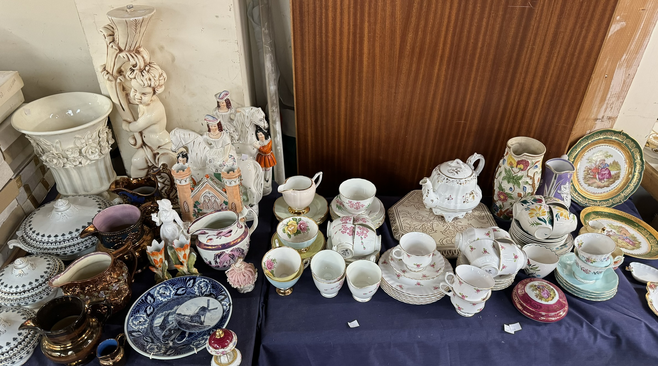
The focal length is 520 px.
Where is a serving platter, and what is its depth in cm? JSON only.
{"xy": [163, 314], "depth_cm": 131.1}
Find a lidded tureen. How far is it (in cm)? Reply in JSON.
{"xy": [60, 227], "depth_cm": 137.8}
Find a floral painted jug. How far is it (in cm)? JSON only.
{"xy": [516, 174], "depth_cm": 151.3}
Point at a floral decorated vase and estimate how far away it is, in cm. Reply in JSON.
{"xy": [70, 139], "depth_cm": 144.1}
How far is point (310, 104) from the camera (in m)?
1.630
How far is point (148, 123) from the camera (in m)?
1.514
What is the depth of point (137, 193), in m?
1.496
